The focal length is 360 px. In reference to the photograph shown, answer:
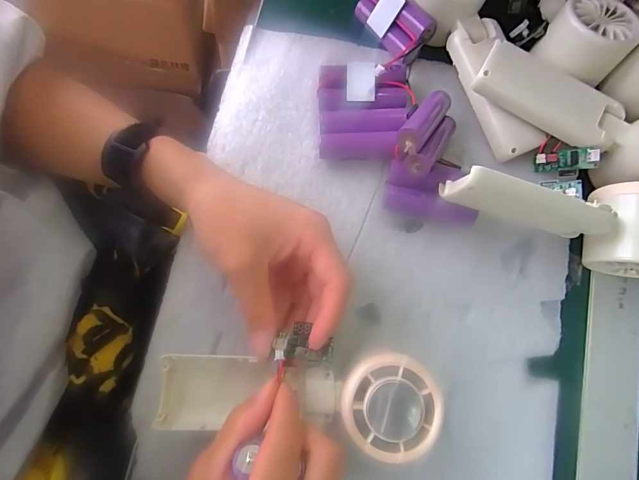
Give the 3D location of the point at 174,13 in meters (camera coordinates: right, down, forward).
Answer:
(-0.267, -0.418, 0.667)

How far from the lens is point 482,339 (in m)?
0.254

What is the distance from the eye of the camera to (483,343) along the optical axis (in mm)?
253

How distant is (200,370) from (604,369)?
287mm

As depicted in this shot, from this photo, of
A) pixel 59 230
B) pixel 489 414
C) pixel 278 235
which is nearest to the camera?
pixel 278 235

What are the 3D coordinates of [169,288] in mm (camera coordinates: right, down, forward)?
(-106, 34, 256)

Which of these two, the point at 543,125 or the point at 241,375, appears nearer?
the point at 241,375

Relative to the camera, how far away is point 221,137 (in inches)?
11.07

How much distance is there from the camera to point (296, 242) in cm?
20.8

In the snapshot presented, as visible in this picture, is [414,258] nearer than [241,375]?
No

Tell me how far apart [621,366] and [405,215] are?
19.2 cm

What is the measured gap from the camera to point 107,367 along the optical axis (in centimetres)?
29.3

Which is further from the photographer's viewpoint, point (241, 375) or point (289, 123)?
point (289, 123)

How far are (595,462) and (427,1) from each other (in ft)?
1.143

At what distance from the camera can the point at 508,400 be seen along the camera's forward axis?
0.805ft

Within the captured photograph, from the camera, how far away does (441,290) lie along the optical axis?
262mm

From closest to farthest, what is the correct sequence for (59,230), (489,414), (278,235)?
(278,235)
(489,414)
(59,230)

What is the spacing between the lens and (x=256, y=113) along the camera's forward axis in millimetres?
286

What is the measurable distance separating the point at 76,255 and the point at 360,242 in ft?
0.717

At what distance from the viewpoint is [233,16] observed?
586mm

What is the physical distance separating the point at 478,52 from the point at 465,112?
42 mm

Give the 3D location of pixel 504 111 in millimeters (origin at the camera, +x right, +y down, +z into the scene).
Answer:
(134, -93, 261)

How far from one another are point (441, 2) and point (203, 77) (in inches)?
24.73
